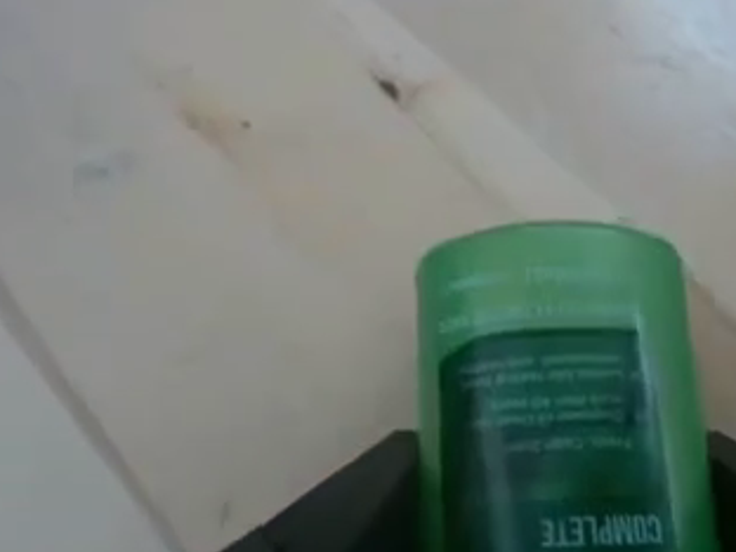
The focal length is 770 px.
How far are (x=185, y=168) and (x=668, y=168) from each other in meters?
0.083

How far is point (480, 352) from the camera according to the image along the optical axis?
9.1 cm

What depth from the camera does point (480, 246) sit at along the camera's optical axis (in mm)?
97

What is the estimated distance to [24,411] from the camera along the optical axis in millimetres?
118

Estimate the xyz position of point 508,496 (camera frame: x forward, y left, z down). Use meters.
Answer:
(0.082, -0.016, 0.024)

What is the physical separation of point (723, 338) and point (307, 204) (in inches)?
2.81

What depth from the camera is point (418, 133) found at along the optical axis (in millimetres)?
138

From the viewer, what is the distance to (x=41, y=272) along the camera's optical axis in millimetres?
128

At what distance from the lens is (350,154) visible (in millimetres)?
136

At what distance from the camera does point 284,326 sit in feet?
0.398

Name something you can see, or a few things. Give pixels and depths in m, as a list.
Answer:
- green bottle (564, 487): 0.081 m

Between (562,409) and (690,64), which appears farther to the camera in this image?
(690,64)

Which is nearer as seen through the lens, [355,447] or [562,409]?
[562,409]

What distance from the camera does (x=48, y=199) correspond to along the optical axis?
0.135m

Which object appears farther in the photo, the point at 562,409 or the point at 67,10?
the point at 67,10

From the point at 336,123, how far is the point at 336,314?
38 millimetres

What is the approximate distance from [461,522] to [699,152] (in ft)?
0.274

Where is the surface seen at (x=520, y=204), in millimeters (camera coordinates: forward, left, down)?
(129, -26, -12)
